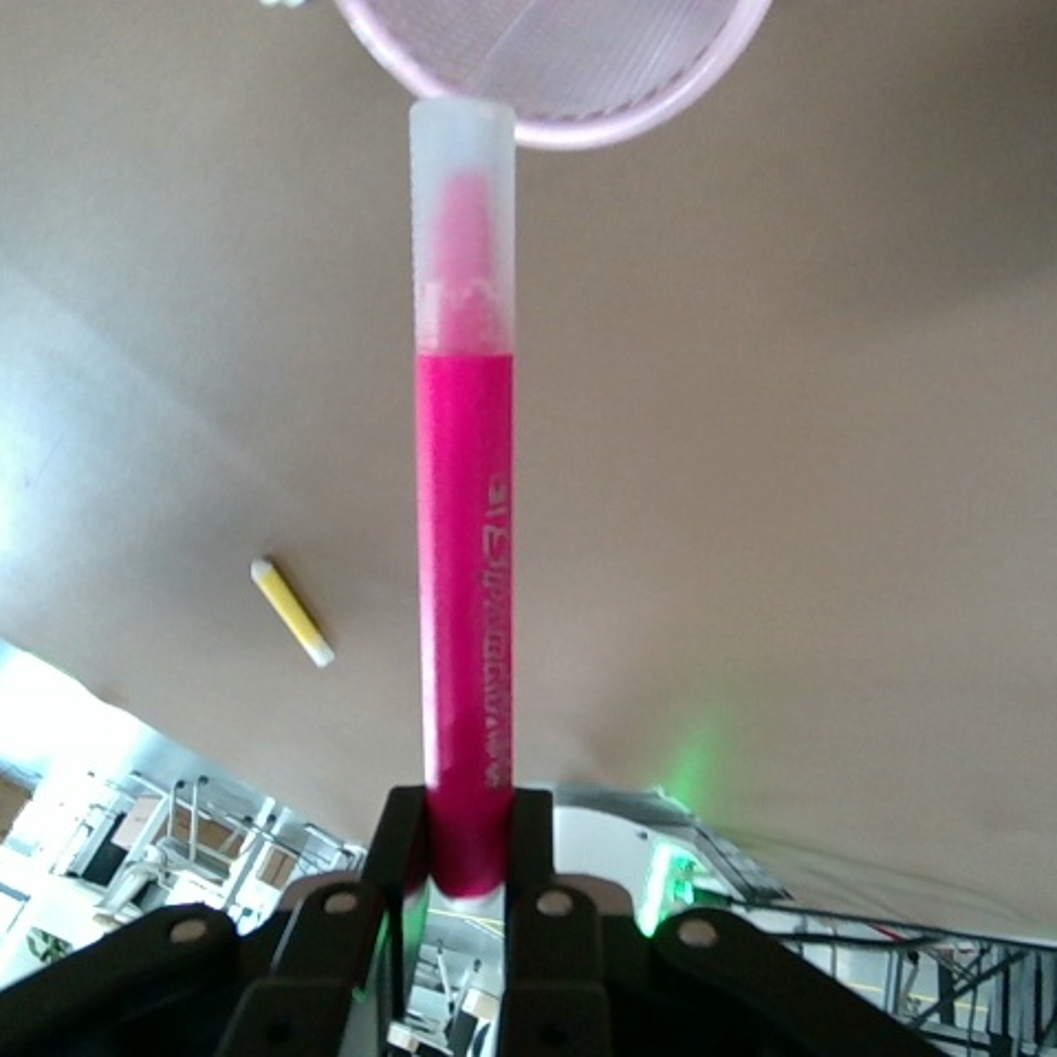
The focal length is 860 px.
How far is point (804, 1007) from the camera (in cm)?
9.6
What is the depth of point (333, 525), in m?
0.553
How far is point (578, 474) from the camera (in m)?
0.419
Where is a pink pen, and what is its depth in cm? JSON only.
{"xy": [461, 137], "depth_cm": 10.8}
